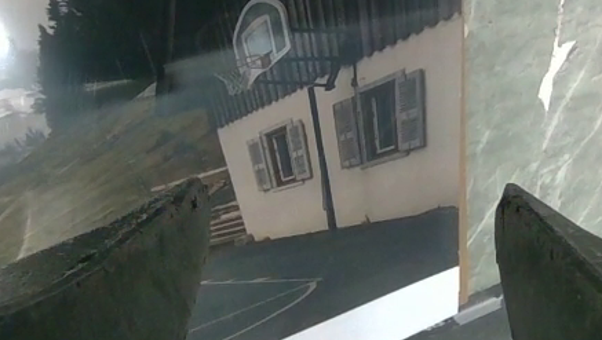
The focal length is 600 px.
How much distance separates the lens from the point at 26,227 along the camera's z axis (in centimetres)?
19.1

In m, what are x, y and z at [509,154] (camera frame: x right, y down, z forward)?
(0.091, -0.007, 0.253)

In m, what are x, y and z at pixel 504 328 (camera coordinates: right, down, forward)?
(0.116, 0.090, 0.332)

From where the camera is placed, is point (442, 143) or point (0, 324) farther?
point (442, 143)

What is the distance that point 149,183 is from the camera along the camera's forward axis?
0.196m

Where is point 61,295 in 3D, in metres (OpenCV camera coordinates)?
(-0.031, 0.016, 0.085)

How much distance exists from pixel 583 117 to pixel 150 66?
0.621ft

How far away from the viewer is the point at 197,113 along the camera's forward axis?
18.7 cm

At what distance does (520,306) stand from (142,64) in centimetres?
11.9

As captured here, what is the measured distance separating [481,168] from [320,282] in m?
0.084

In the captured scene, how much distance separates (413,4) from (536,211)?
0.096m

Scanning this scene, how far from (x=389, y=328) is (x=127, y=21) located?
0.188m

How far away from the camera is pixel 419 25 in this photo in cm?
19.3

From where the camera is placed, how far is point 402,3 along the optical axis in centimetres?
18.7

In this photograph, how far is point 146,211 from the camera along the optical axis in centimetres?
12.2

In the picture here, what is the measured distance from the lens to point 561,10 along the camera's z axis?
21.6 cm

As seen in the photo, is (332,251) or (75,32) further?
(332,251)

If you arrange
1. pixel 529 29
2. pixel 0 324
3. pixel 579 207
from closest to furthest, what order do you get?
pixel 0 324 → pixel 529 29 → pixel 579 207

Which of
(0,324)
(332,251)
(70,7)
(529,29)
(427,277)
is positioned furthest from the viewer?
(427,277)

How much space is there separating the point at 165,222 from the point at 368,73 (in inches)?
3.97

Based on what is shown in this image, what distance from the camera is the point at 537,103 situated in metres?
0.241

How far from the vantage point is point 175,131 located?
0.189 metres

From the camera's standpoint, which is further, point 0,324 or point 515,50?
point 515,50
